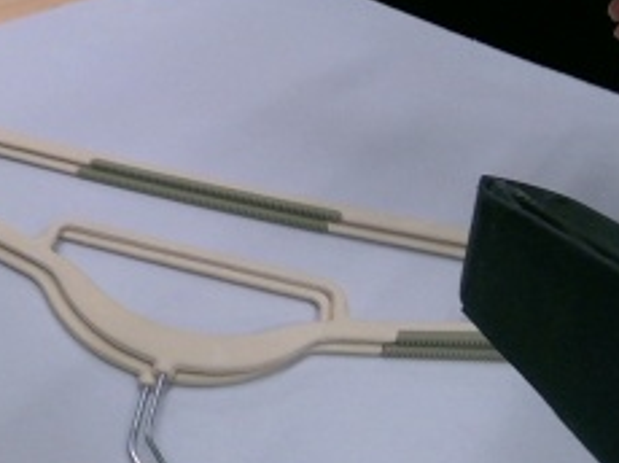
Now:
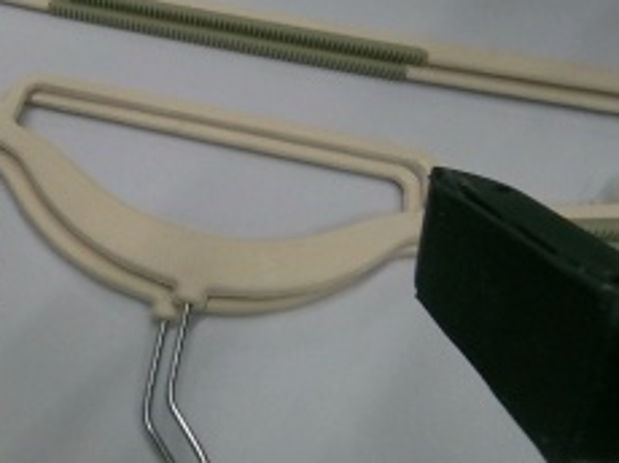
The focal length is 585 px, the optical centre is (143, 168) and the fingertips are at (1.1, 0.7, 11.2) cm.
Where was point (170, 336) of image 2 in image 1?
[150, 396]
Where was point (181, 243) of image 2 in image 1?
[159, 333]
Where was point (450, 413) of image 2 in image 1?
[343, 458]
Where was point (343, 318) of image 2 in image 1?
[271, 392]
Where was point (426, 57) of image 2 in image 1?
[341, 217]
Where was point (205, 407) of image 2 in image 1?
[173, 448]
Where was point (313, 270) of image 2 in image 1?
[252, 356]
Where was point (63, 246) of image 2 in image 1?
[80, 334]
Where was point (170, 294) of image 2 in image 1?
[151, 368]
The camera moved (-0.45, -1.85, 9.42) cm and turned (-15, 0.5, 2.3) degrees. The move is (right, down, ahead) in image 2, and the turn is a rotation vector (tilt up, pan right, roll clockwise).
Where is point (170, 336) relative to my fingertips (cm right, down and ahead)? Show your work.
In image 1: (150, 396)
Lens distortion: small
Without the rotation = (150, 396) rotated by (15, -0.5, -2.3) degrees = (150, 232)
Disparity in y = 232 − 336 = -104 px
Pixels from centre = 232 − 168 = 64 px
Depth = (focal length × move down − pixels from centre × move ahead) / disparity = (585 × (-1.85) − 64 × 9.42) / (-104) = (-1082.25 − 602.88) / (-104) = -1685.13 / (-104) = 16.2 cm
Right of the camera = (x − centre x) × depth / focal length = (170 − 143) × 16.2 / 585 = 0.7 cm
Down from the camera = (y − centre y) × depth / focal length = (336 − 168) × 16.2 / 585 = 4.7 cm
Offset = (right, down, depth) − fingertips = (0.7, 4.7, 16.2) − (1.1, 0.7, 11.2) = (-0.4, 4.0, 5.0) cm
Between the fingers? no
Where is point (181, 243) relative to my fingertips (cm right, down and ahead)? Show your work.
In image 1: (159, 333)
Lens distortion: small
Without the rotation = (159, 333) rotated by (15, -0.5, -2.3) degrees = (157, 175)
Disparity in y = 175 − 243 = -68 px
Pixels from centre = 175 − 168 = 7 px
Depth = (focal length × move down − pixels from centre × move ahead) / disparity = (585 × (-1.85) − 7 × 9.42) / (-68) = (-1082.25 − 65.94) / (-68) = -1148.19 / (-68) = 16.9 cm
Right of the camera = (x − centre x) × depth / focal length = (181 − 143) × 16.9 / 585 = 1.1 cm
Down from the camera = (y − centre y) × depth / focal length = (243 − 168) × 16.9 / 585 = 2.2 cm
Offset = (right, down, depth) − fingertips = (1.1, 2.2, 16.9) − (1.1, 0.7, 11.2) = (0.0, 1.5, 5.7) cm
Between the fingers? no
